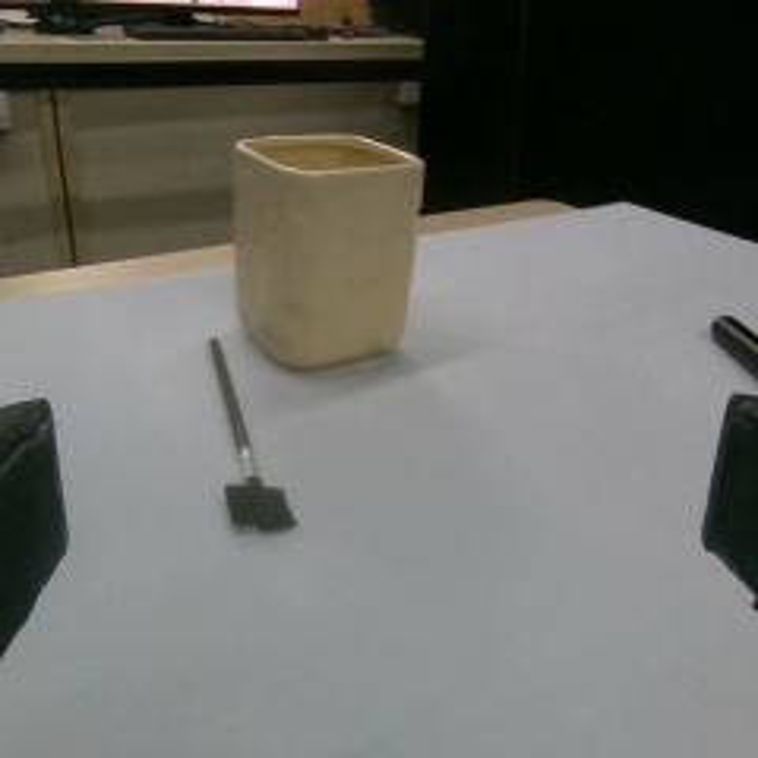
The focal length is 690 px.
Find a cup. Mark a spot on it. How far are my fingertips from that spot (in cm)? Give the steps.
Where the fingertips would meet: pixel (379, 418), depth ≈ 11.2 cm
Cup: pixel (326, 191), depth ≈ 31.9 cm
Ahead = object depth − fingertip depth = 31.9 − 11.2 = 20.7 cm
Right of the fingertips ≈ -0.5 cm
Down from the fingertips ≈ -9.4 cm
Total distance = √(ahead² + right² + down²) = √(20.7² + (-0.5)² + (-9.4)²) = 22.7 cm
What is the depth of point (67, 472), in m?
0.289
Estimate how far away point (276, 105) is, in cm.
164.1
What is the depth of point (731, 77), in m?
1.042
